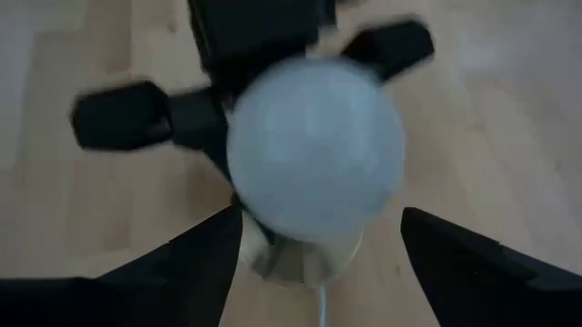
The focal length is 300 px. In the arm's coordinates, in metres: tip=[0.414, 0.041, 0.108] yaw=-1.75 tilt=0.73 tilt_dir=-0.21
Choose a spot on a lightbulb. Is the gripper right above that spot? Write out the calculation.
Lightbulb: pixel (315, 149)
Going straight down, the gripper lands at: (304, 247)
Gap right in the image ≈ -0.005 m, ignoring height (the point only appears right of the landing spot because of the viewpoint)
Gap up in the image ≈ 0.013 m
Image right, in the arm's axes = (cos(yaw), sin(yaw)) = (cos(-1.75), sin(-1.75)) = (-0.178, -0.984)
Image up, in the arm's axes = (-sin(yaw), cos(yaw)) = (0.984, -0.178)
Move = gap right × image right + gap up × image up = -0.005 × (-0.178, -0.984) + 0.013 × (0.984, -0.178) = (0.014, 0.003) m
New position = tip + move = (0.414, 0.041) + (0.014, 0.003) = (0.428, 0.044) m
Distance to move = √(0.014² + 0.003²) = 0.014 m
Lined up (within 0.02 m)? 0.014 < 0.02, so yes
